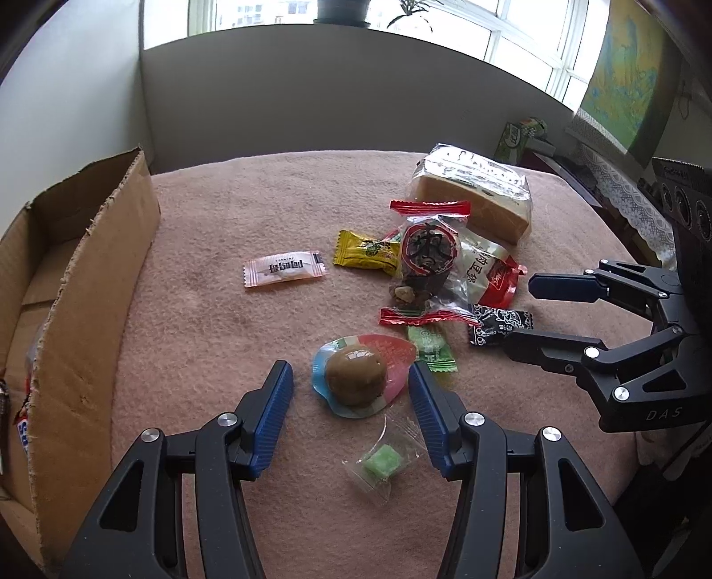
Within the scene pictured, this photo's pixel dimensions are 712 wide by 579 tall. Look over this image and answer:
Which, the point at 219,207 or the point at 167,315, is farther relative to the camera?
the point at 219,207

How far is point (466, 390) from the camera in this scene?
126 millimetres

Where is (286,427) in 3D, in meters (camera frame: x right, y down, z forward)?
(-0.028, 0.057, 0.107)

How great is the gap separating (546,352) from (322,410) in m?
0.11

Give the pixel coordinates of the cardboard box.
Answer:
[94,285]

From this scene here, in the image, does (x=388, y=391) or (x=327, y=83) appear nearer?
(x=388, y=391)

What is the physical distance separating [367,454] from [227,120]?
738 millimetres

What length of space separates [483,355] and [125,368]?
0.20 meters

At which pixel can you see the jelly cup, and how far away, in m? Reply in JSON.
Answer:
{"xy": [356, 377], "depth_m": 0.111}

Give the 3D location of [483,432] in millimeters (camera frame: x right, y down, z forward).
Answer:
(39, 41, 67)

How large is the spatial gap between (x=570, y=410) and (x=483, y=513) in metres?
0.14

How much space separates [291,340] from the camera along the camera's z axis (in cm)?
13.5

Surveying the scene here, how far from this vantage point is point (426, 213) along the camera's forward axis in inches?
6.51

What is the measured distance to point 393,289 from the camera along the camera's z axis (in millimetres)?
155

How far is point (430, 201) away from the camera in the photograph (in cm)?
22.4

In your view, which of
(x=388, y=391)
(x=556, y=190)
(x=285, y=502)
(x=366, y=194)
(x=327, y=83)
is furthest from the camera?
(x=327, y=83)

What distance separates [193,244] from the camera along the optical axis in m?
0.17

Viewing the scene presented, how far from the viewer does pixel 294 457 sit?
0.10 metres

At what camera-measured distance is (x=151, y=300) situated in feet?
0.45
